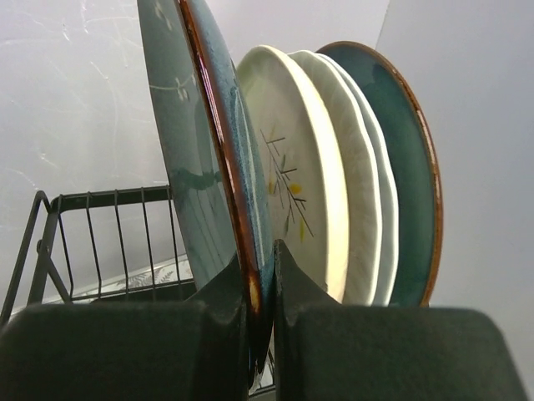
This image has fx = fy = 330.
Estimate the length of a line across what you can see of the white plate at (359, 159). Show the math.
Physical size ≈ 12.3 cm
Opposite edges: (322, 59), (373, 295)
Size in pixels = √((373 - 322)² + (295 - 59)²) = 241 px
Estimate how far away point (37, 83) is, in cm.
34.0
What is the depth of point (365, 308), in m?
0.034
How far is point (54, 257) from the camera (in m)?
0.476
